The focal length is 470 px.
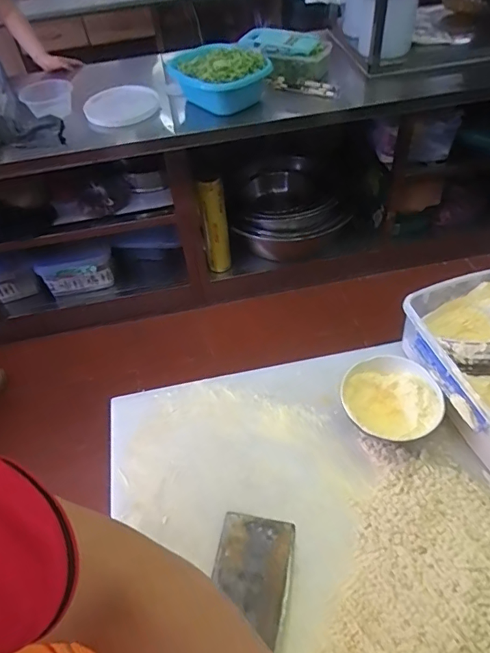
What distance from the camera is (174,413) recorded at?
2.553ft

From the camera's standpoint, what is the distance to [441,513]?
24.68 inches

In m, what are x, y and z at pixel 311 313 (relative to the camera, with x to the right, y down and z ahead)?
(0.271, -0.055, 1.950)

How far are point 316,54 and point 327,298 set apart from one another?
0.879 m

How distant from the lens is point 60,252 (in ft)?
5.633

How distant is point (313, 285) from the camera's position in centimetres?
202.1

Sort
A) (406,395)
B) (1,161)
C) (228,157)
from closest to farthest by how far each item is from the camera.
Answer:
(406,395)
(1,161)
(228,157)

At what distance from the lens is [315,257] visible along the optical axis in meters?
1.924

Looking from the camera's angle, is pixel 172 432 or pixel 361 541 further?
pixel 172 432

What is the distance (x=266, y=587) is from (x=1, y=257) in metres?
1.495

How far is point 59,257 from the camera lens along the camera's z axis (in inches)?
68.45

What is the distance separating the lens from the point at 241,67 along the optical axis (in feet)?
4.736

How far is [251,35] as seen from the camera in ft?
5.376

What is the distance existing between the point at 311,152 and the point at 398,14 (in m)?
0.560

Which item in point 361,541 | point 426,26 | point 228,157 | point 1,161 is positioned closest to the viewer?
point 361,541

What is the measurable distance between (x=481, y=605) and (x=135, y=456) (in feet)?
1.632

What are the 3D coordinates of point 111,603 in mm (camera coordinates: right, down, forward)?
(-82, 170, 292)

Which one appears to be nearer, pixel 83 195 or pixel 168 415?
pixel 168 415

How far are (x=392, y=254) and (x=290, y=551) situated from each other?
166.1 centimetres

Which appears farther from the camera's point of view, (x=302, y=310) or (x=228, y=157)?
(x=302, y=310)

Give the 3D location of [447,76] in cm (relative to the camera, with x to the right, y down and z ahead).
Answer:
(70.6, -87.0, 165.2)

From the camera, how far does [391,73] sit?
1.641 metres

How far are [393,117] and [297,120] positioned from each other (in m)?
0.298
